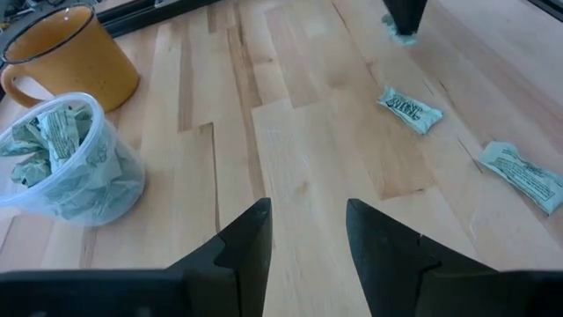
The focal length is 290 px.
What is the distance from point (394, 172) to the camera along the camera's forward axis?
0.229 metres

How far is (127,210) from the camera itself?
0.870 feet

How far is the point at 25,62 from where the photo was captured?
29.1cm

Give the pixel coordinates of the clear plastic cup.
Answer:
[67, 163]

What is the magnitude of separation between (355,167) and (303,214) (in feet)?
0.195

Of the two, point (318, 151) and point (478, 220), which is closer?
point (478, 220)

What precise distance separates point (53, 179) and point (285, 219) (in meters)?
0.167

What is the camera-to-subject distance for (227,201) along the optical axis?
251mm

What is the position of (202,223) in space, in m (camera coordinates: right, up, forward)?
(-0.070, -0.053, 0.244)

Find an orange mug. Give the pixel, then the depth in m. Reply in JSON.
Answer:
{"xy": [71, 57], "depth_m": 0.303}

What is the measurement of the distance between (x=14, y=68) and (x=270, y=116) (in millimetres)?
303

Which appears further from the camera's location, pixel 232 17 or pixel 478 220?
pixel 232 17

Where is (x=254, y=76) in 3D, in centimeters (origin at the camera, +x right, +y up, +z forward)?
(-3.5, 10.1, 33.9)

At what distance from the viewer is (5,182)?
0.711 ft

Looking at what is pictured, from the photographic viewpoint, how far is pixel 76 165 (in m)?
0.203

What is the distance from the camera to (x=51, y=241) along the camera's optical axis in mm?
271

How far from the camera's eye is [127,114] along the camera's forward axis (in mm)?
357

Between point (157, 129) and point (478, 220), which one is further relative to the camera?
point (157, 129)

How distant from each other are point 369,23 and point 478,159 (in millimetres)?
215
